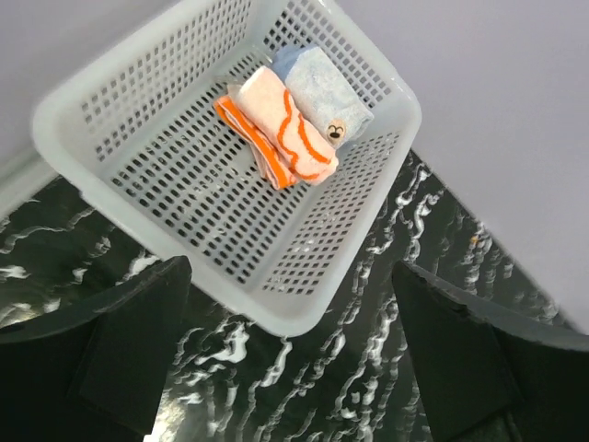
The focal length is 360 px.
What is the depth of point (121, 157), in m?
0.35
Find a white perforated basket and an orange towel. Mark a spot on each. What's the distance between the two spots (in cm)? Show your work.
White perforated basket: pixel (132, 131), depth ≈ 35.4 cm
Orange towel: pixel (272, 166), depth ≈ 39.8 cm
Gap in the image plane ≈ 14.0 cm
Depth gap = 39.8 - 35.4 = 4.4 cm
Distance = √(gap in the image plane² + depth gap²) = √(14.0² + 4.4²) = 14.7 cm
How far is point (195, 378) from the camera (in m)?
0.34
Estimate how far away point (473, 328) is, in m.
0.09
